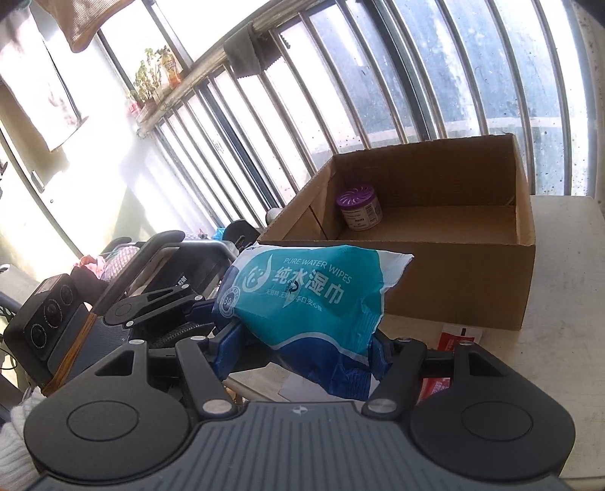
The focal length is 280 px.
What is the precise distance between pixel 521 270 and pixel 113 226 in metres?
1.309

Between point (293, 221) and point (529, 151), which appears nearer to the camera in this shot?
point (293, 221)

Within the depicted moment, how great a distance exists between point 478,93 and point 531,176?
0.277 meters

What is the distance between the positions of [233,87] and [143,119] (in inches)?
30.11

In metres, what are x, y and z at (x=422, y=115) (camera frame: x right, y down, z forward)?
(0.367, -0.435, 0.731)

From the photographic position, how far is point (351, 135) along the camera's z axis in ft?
2.792

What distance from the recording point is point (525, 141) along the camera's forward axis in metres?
0.540

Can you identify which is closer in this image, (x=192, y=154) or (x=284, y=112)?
(x=284, y=112)

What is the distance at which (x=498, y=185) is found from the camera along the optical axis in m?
0.315

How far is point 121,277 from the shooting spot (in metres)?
0.480

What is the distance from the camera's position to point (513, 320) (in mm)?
205

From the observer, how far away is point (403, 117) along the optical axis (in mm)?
759

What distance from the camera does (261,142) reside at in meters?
1.056

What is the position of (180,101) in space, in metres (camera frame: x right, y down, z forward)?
(-0.596, -0.743, 1.101)

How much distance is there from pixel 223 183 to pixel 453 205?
1.245 metres

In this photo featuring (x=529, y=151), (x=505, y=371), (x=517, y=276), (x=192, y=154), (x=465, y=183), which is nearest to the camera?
(x=505, y=371)

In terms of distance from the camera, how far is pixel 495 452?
0.112ft

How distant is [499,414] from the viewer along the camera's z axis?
0.044 m

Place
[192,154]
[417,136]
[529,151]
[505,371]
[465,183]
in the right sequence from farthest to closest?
[192,154]
[417,136]
[529,151]
[465,183]
[505,371]

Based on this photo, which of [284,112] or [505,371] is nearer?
[505,371]

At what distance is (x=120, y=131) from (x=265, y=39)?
119.0 centimetres

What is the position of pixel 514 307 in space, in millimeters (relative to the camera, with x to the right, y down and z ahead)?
(188, 47, 195)

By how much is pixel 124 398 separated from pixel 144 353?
2.3 centimetres
